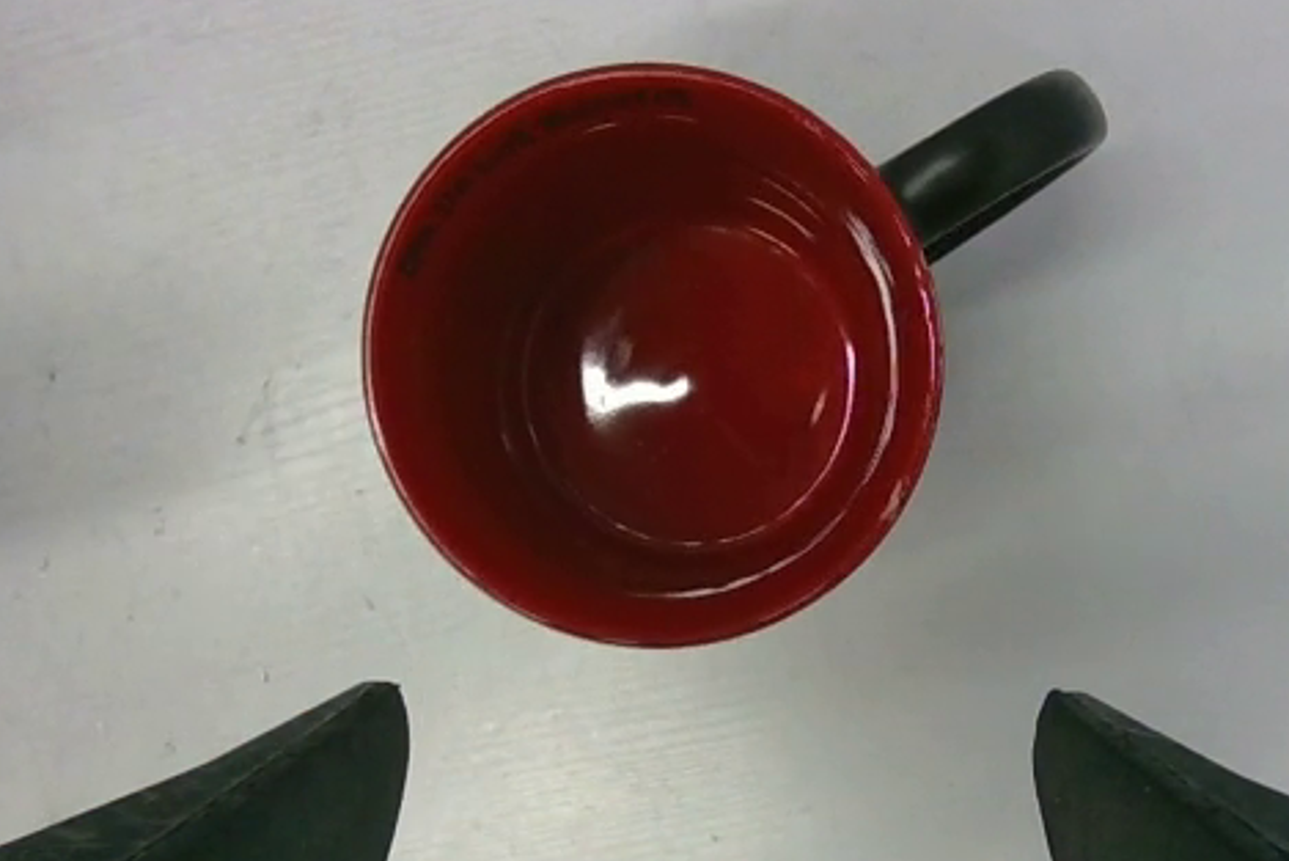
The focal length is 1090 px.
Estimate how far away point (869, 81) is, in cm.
28.9
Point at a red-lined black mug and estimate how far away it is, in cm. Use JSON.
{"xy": [652, 345], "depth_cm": 29.1}
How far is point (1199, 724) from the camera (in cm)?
31.0
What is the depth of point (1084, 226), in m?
0.293
